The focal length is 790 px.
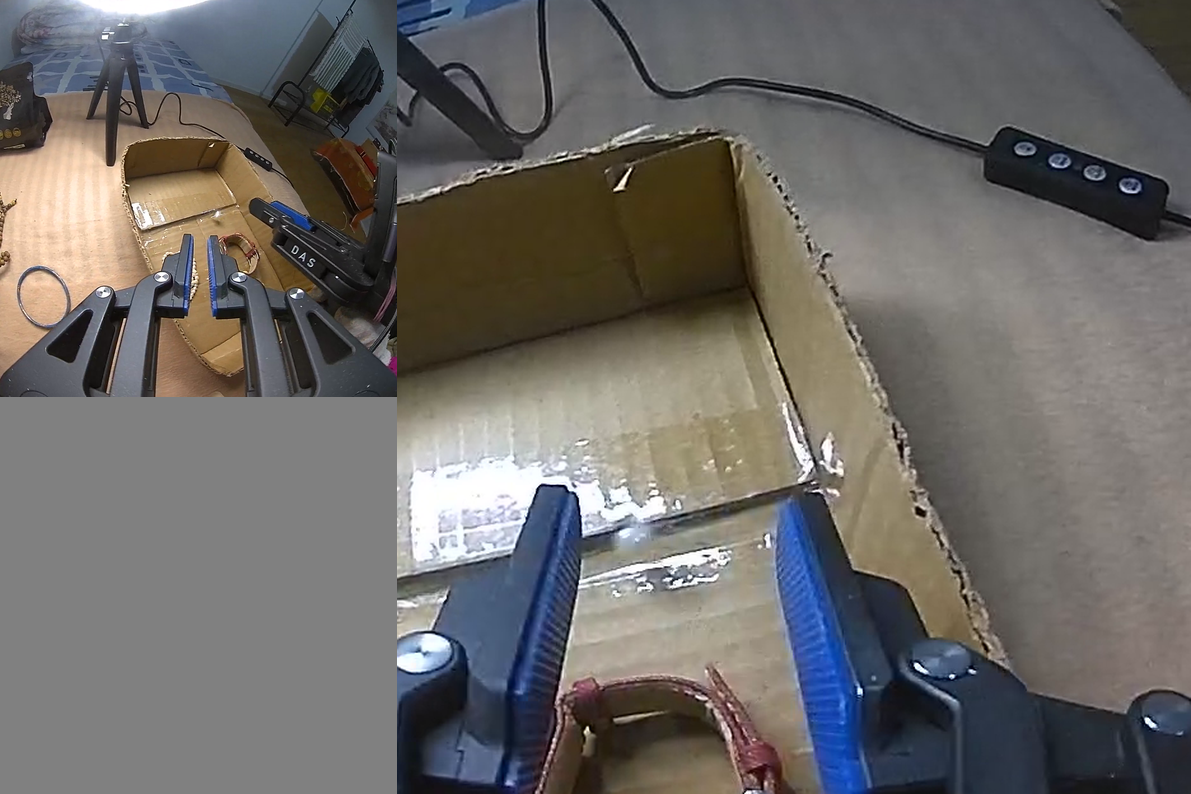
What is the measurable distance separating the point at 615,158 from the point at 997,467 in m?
0.134

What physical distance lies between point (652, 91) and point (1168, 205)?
0.227 metres

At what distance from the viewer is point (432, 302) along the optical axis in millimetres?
219

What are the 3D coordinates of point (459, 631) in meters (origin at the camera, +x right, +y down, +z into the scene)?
(-0.038, 0.028, 0.083)

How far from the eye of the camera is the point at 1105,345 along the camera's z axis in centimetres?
22.8

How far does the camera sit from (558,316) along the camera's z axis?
0.775ft

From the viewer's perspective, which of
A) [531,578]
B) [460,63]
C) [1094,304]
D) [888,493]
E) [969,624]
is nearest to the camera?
[531,578]

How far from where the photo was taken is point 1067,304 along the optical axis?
23.9 cm

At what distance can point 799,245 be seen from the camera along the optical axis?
0.176 m

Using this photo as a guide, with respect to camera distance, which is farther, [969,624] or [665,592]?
[665,592]

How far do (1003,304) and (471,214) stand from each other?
16.3 centimetres

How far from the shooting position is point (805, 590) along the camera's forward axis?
104mm

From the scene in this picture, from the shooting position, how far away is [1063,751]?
0.247 feet

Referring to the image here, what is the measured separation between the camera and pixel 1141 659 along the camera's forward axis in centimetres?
17.4

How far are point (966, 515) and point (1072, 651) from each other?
0.047 metres

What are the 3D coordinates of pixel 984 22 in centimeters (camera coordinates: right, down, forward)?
(9.9, -17.9, 34.6)

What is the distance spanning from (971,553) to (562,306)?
0.141 meters

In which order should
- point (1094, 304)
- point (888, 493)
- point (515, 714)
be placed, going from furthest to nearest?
point (1094, 304), point (888, 493), point (515, 714)

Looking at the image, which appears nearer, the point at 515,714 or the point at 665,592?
the point at 515,714

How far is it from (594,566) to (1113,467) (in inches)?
5.57

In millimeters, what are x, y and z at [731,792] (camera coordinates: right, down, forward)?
(-11, 89, 160)

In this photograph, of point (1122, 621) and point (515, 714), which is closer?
point (515, 714)

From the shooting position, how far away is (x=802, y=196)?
0.914 ft
